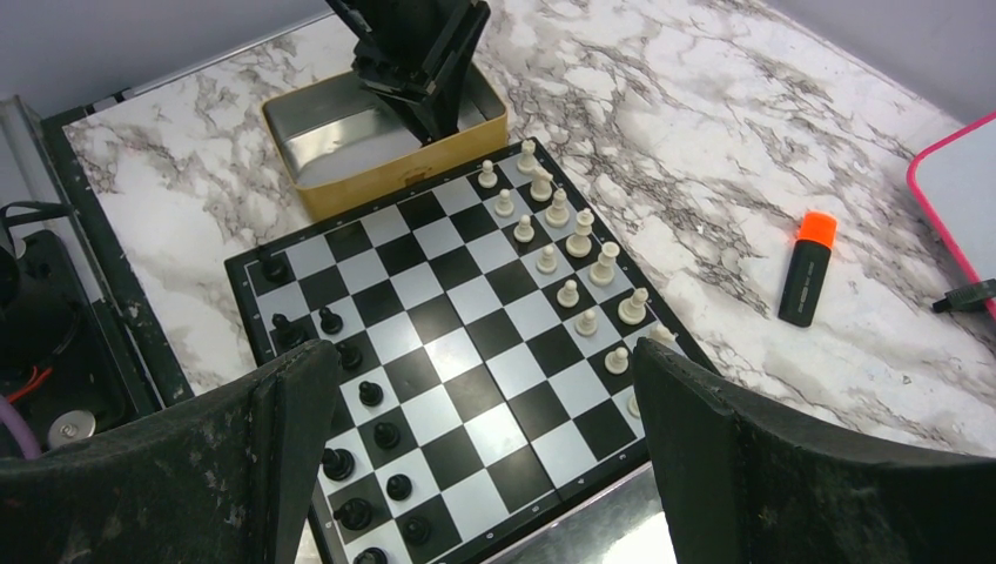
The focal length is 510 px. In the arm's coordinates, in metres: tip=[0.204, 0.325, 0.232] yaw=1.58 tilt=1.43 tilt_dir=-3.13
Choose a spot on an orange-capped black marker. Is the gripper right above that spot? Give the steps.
Orange-capped black marker: at (814, 243)
Where the gripper would land: (487, 484)
Offset right in the picture: about 0.261 m
Offset up in the picture: about 0.182 m
Picture right, in the arm's axes = (cos(yaw), sin(yaw)) = (cos(1.58), sin(1.58)) = (-0.009, 1.000)
Picture up, in the arm's axes = (-sin(yaw), cos(yaw)) = (-1.000, -0.009)
Move = offset right * picture right + offset up * picture up = 0.261 * (-0.009, 1.000) + 0.182 * (-1.000, -0.009) = (-0.184, 0.259) m
Target = tip + move = (0.204, 0.325) + (-0.184, 0.259) = (0.020, 0.584) m
Distance to move = sqrt((-0.184)^2 + 0.259^2) = 0.318 m
Lined up (within 0.02 m)? 0.318 >= 0.02, so no
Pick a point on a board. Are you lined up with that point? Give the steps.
Board: at (506, 400)
Where the gripper would land: (487, 484)
Offset right in the picture: about 0.012 m
Offset up in the picture: about 0.054 m
Picture right, in the arm's axes = (cos(yaw), sin(yaw)) = (cos(1.58), sin(1.58)) = (-0.009, 1.000)
Picture up, in the arm's axes = (-sin(yaw), cos(yaw)) = (-1.000, -0.009)
Move = offset right * picture right + offset up * picture up = 0.012 * (-0.009, 1.000) + 0.054 * (-1.000, -0.009) = (-0.054, 0.012) m
Target = tip + move = (0.204, 0.325) + (-0.054, 0.012) = (0.150, 0.337) m
Distance to move = sqrt((-0.054)^2 + 0.012^2) = 0.055 m
Lined up (within 0.02 m)? 0.055 >= 0.02, so no
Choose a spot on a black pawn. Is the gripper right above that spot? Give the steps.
Black pawn: at (371, 394)
Where the gripper would land: (487, 484)
Offset right in the picture: about -0.077 m
Offset up in the picture: about 0.054 m
Picture right, in the arm's axes = (cos(yaw), sin(yaw)) = (cos(1.58), sin(1.58)) = (-0.009, 1.000)
Picture up, in the arm's axes = (-sin(yaw), cos(yaw)) = (-1.000, -0.009)
Move = offset right * picture right + offset up * picture up = -0.077 * (-0.009, 1.000) + 0.054 * (-1.000, -0.009) = (-0.053, -0.077) m
Target = tip + move = (0.204, 0.325) + (-0.053, -0.077) = (0.151, 0.248) m
Distance to move = sqrt((-0.053)^2 + (-0.077)^2) = 0.093 m
Lined up (within 0.02 m)? 0.093 >= 0.02, so no
